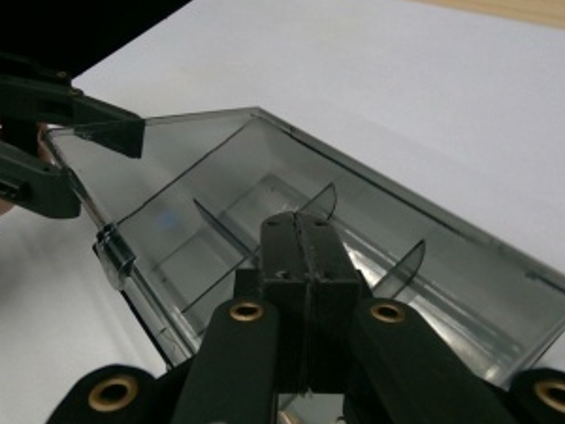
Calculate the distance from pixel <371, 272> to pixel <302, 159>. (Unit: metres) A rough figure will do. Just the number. 0.07
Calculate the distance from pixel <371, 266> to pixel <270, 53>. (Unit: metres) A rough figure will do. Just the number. 0.25
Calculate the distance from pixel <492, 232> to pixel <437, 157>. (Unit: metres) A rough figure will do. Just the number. 0.06
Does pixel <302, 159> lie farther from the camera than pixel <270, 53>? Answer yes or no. No
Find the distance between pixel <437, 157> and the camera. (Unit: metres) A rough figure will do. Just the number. 0.26
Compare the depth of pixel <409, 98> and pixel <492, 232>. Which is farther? pixel <409, 98>
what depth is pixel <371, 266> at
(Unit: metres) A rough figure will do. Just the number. 0.22
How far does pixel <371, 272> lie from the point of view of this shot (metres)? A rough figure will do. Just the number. 0.21
